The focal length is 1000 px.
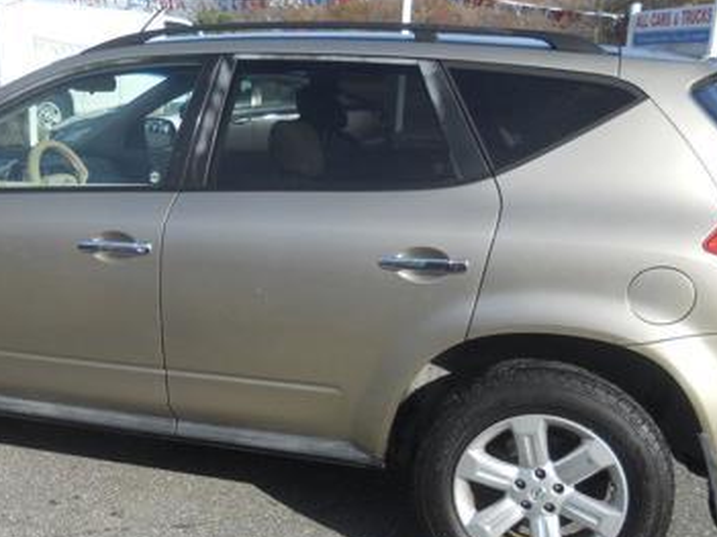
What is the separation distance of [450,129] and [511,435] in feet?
3.21

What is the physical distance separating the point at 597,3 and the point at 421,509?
52.3 metres

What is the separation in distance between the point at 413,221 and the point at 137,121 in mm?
1167

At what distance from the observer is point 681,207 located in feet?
9.89

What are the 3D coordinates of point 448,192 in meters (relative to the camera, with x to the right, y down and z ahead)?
(0.27, -0.23, 3.13)

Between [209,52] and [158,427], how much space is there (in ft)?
4.36

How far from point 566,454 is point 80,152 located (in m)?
2.00

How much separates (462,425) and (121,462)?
1571 mm

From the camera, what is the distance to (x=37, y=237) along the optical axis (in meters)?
3.40

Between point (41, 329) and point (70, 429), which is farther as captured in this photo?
point (70, 429)

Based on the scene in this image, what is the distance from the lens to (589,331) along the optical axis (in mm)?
3002

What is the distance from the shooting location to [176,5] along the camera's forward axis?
18.4m

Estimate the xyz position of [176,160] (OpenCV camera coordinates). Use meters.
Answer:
(-0.62, -0.37, 3.40)

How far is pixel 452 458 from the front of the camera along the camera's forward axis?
3139 millimetres

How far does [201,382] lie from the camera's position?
132 inches

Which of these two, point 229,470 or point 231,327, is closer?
point 231,327

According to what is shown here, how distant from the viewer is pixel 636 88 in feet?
10.3

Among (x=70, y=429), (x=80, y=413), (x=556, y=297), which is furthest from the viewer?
(x=70, y=429)

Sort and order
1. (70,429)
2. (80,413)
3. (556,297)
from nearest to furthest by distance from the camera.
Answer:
(556,297) < (80,413) < (70,429)

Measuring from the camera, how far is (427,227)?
310 centimetres

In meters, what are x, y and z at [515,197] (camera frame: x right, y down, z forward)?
(0.47, -0.21, 3.08)

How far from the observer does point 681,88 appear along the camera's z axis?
3.14 m

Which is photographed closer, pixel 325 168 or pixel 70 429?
pixel 325 168
